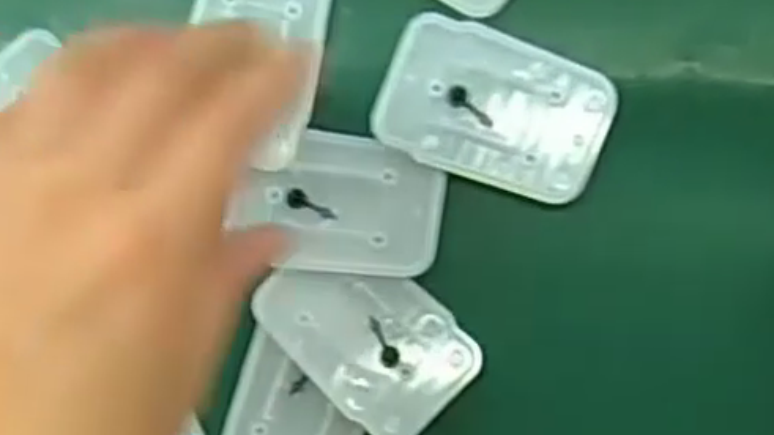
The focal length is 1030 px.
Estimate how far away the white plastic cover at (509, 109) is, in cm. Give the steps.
Edges: (386, 70), (601, 153)
True span ≈ 7.1 cm
Apparent span = √((601 − 386)² + (153 − 70)²) = 230 px
Distance = focal length × true span / apparent span = 1030 × 7.1 / 230 = 31.8 cm
